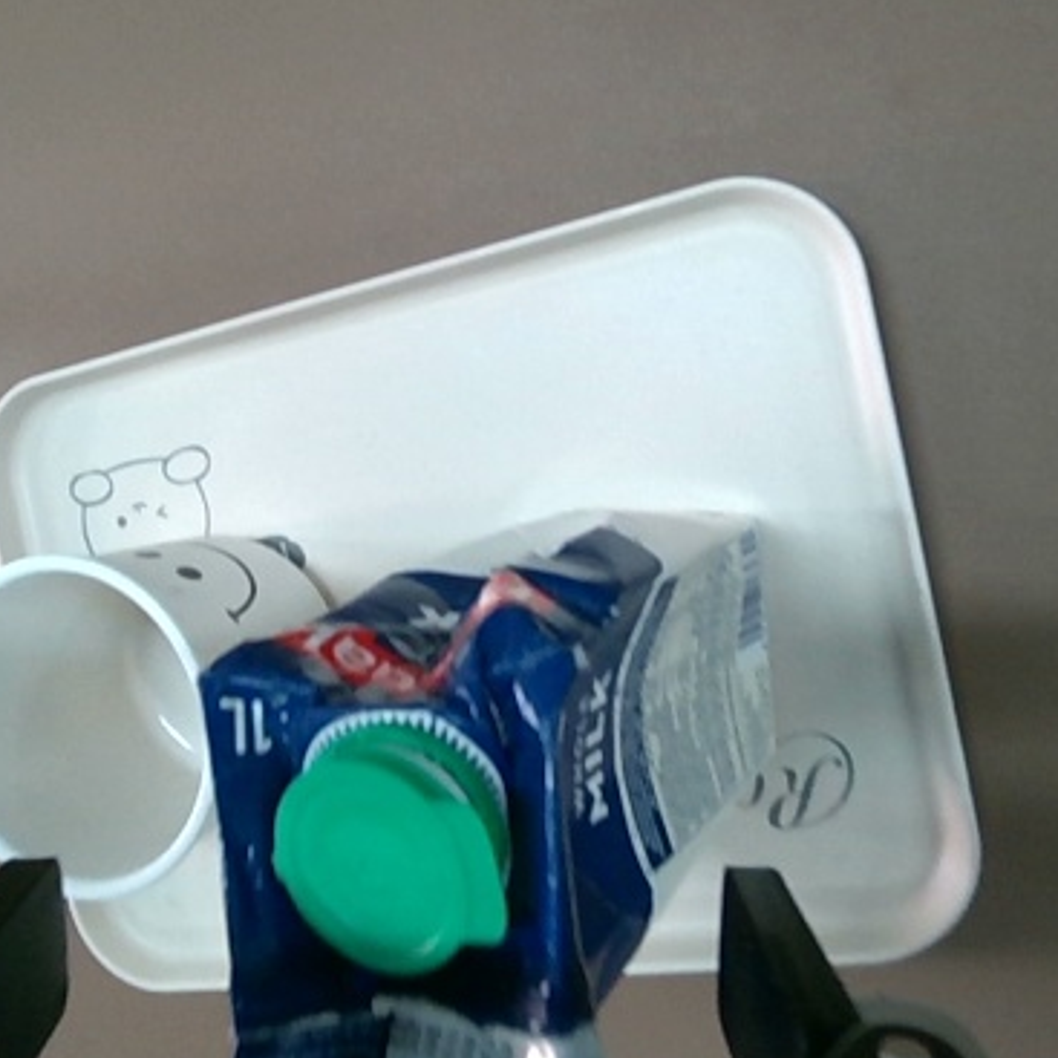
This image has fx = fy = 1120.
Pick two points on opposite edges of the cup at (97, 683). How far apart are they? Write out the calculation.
True size ≈ 10.0 cm
Edge pixels: (3, 856), (174, 543)
Size in the image = √((174 - 3)² + (856 - 543)²) = 357 px
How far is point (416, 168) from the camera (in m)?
0.35
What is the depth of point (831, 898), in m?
0.32
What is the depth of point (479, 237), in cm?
34.7
